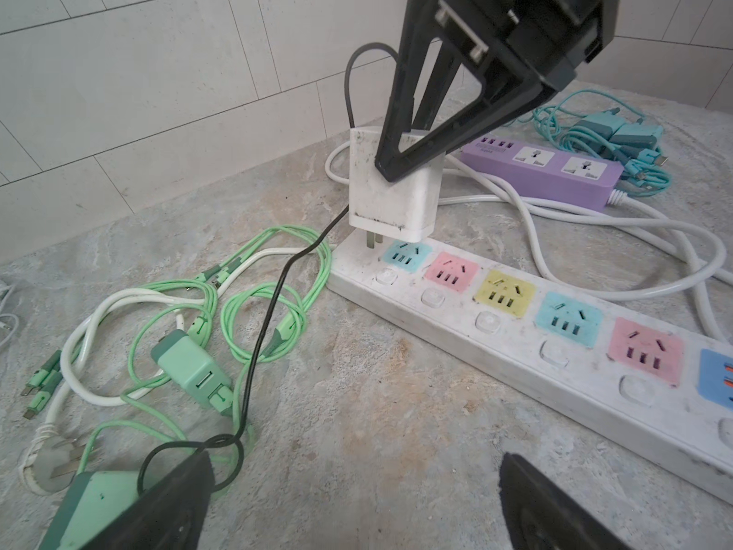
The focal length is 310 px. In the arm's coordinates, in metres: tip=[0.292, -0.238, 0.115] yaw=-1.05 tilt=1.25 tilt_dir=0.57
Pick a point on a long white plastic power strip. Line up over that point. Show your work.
Long white plastic power strip: at (703, 442)
Spot straight below the gripper: (376, 536)
Gap right in the picture ≈ 0.170 m
Gap up in the picture ≈ 0.028 m
Picture right, in the arm's axes = (cos(yaw), sin(yaw)) = (cos(-1.05), sin(-1.05)) = (0.498, -0.867)
Picture up, in the arm's axes = (-sin(yaw), cos(yaw)) = (0.867, 0.498)
Move = gap right · picture right + gap up · picture up = 0.170 · (0.498, -0.867) + 0.028 · (0.867, 0.498) = (0.109, -0.133) m
New position = tip + move = (0.292, -0.238) + (0.109, -0.133) = (0.401, -0.371) m
Distance to move = √(0.109² + (-0.133)²) = 0.172 m
Lined up before the move (within 0.02 m)? 0.172 ≥ 0.02, so no
